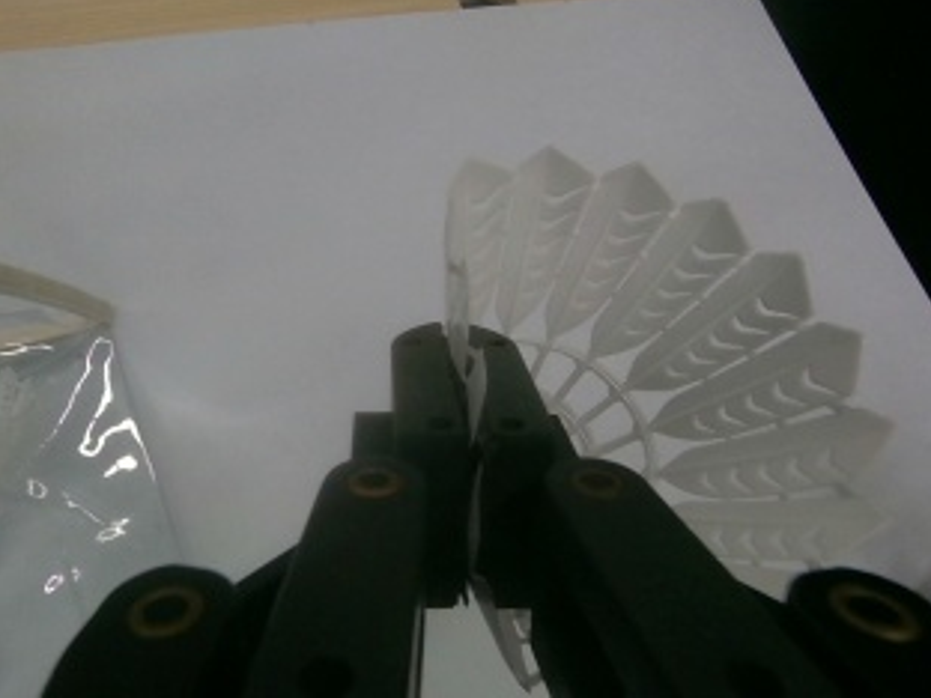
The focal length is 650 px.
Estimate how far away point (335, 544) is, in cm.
6.2
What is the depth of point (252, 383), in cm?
31.2
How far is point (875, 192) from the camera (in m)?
0.525
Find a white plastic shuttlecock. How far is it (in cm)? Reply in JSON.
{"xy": [693, 377], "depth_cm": 16.1}
